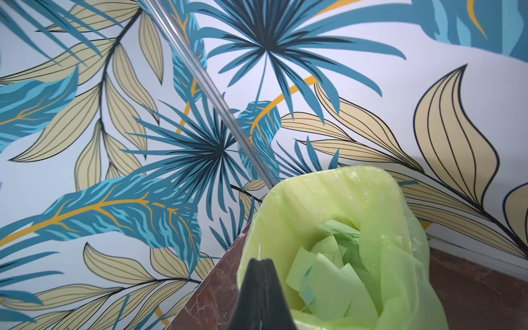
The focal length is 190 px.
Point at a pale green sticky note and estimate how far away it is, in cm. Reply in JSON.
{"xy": [305, 258], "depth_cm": 35.6}
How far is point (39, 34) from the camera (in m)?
0.40
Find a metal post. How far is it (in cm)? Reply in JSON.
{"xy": [158, 10], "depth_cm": 51.3}
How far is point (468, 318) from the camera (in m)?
0.30
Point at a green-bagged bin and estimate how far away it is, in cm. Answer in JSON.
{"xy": [356, 195], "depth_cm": 30.1}
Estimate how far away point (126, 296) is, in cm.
56.0
